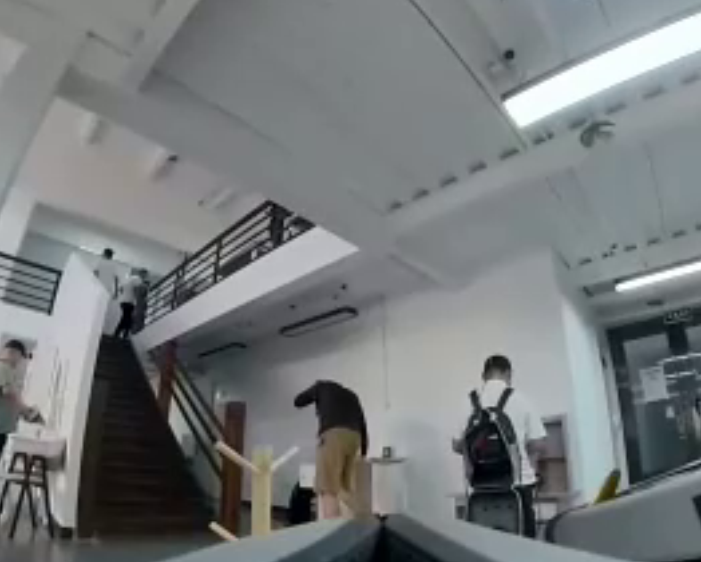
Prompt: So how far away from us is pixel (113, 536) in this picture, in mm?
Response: approximately 2942 millimeters

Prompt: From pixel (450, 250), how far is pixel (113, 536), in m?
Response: approximately 4.137 meters

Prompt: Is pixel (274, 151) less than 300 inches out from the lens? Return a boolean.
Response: true

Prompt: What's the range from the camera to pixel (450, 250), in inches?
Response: approximately 151.1 inches

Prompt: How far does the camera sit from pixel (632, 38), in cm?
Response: approximately 133.5 centimeters

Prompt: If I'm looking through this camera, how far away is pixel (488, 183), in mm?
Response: approximately 2744 millimeters

